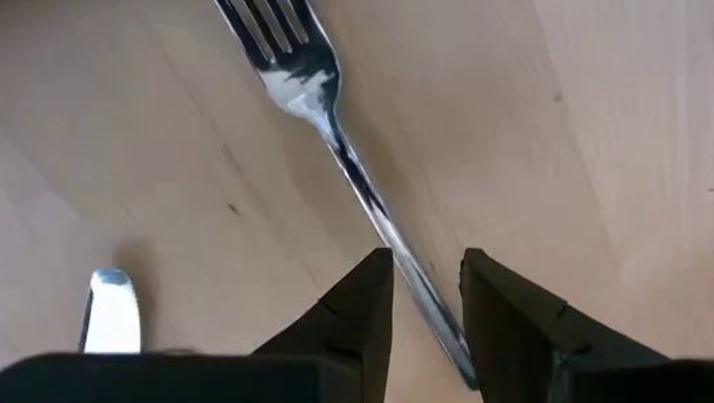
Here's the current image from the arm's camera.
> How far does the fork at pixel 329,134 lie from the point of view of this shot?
Somewhere near 12.3 centimeters.
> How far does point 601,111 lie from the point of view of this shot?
Somewhere near 13.0 centimeters.
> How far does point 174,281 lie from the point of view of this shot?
Somewhere near 13.9 centimeters.
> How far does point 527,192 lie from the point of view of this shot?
Somewhere near 13.8 centimeters.
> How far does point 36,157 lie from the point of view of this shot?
Somewhere near 12.1 centimeters.
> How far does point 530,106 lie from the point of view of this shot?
Somewhere near 12.8 centimeters.
